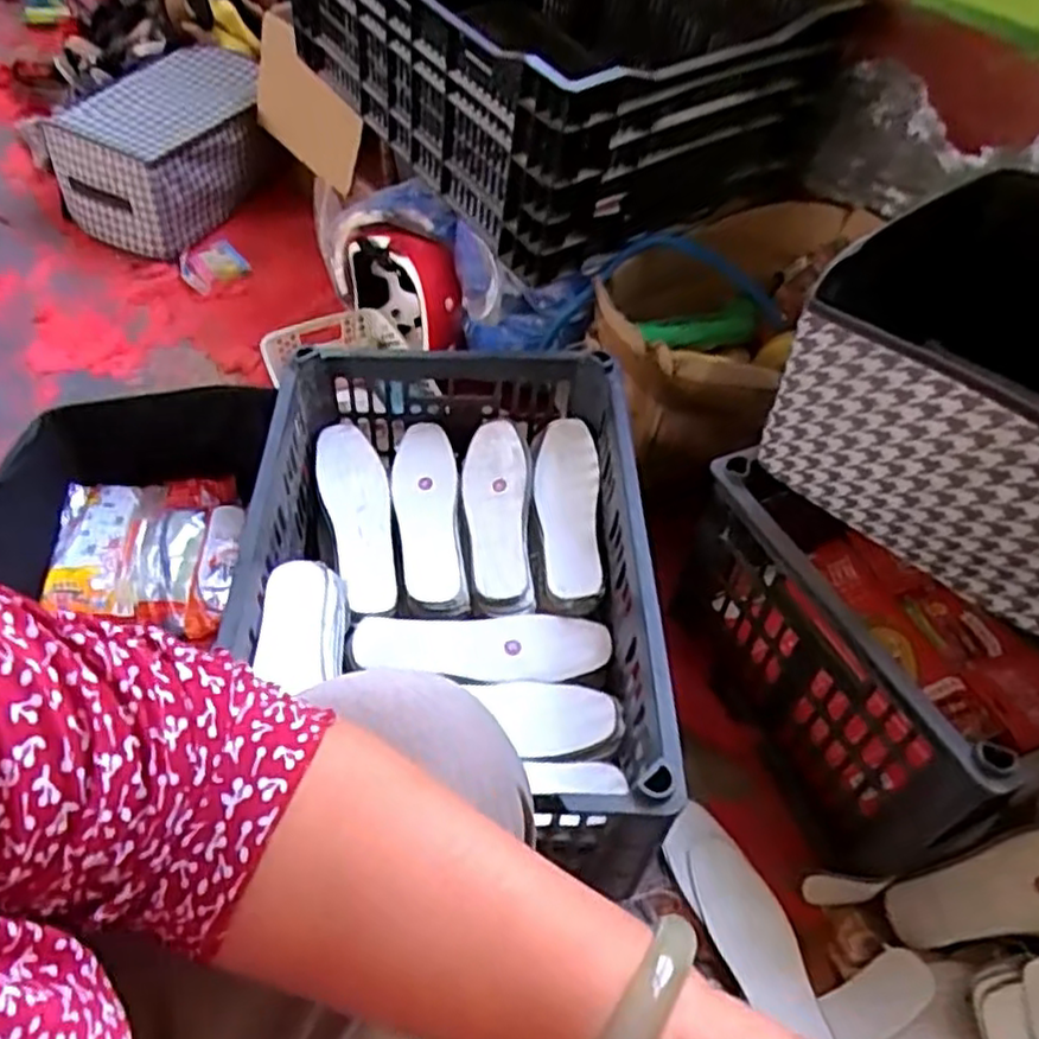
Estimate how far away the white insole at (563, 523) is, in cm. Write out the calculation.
Edges: (564, 417), (569, 608)
Actual span ~ 19.3 cm
Apparent span = sqrt((569 - 564)**2 + (608 - 417)**2) = 191 px
Focal length ~ 820 px
Distance from the camera = focal length * actual span / apparent span = 820 * 19.3 / 191 = 82.9 cm
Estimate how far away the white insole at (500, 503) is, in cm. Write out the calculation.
Edges: (493, 419), (497, 610)
Actual span ~ 19.4 cm
Apparent span = sqrt((497 - 493)**2 + (610 - 419)**2) = 191 px
Distance from the camera = focal length * actual span / apparent span = 820 * 19.4 / 191 = 83.3 cm
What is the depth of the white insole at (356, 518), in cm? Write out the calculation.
Edges: (338, 423), (385, 613)
Actual span ~ 20.0 cm
Apparent span = sqrt((385 - 338)**2 + (613 - 423)**2) = 196 px
Distance from the camera = focal length * actual span / apparent span = 820 * 20.0 / 196 = 83.7 cm
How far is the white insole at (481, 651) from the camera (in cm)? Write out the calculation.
Edges: (349, 647), (612, 647)
Actual span ~ 24.0 cm
Apparent span = 612 - 349 = 263 px
Distance from the camera = focal length * actual span / apparent span = 820 * 24.0 / 263 = 74.8 cm
